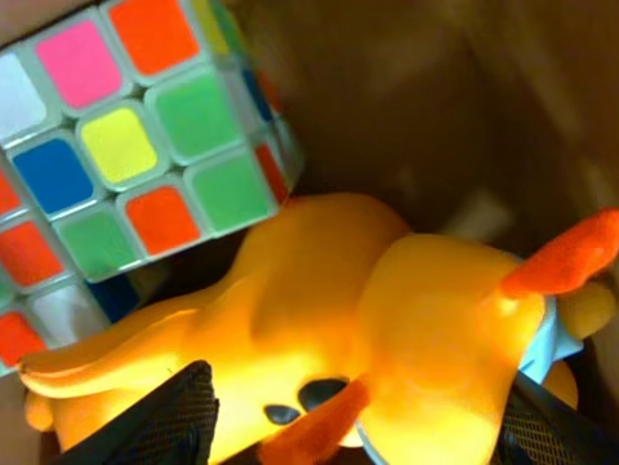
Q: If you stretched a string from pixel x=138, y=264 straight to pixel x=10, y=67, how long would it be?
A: 0.052m
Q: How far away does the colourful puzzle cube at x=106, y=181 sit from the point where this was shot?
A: 0.106m
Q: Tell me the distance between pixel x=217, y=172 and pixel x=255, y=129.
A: 0.015m
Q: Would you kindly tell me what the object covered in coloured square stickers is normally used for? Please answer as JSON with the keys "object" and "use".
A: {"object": "puzzle cube", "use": "turning its layers to solve a colour-matching puzzle"}
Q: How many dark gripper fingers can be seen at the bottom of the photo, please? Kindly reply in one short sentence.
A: There are two dark gripper fingers.
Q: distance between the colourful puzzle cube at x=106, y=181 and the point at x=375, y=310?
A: 0.071m
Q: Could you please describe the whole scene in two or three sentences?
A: A bright yellow-orange toy with reddish-orange parts lies across the lower part of the view, beside colourful puzzle-cube faces at the upper left. The background is brown and rather blurry. Dark gripper fingers reach in from the bottom edge.
